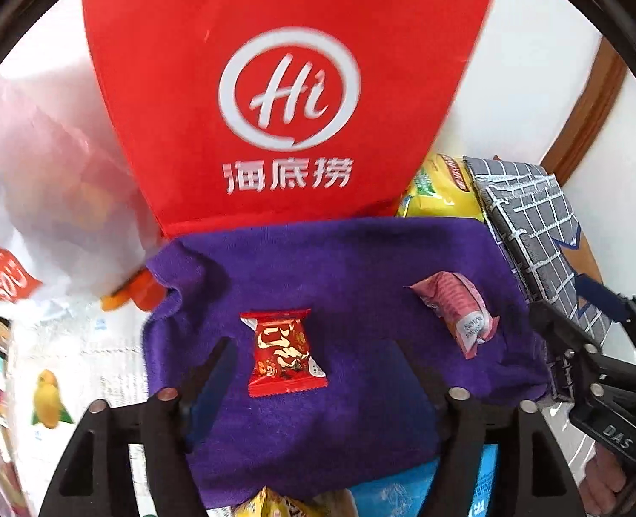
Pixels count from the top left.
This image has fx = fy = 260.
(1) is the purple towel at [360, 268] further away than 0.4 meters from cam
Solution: No
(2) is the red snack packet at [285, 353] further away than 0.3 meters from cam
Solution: No
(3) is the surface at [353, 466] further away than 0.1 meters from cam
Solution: Yes
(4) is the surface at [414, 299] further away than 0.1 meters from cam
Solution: Yes
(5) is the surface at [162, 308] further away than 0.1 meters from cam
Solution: Yes
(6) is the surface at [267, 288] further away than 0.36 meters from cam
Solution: No
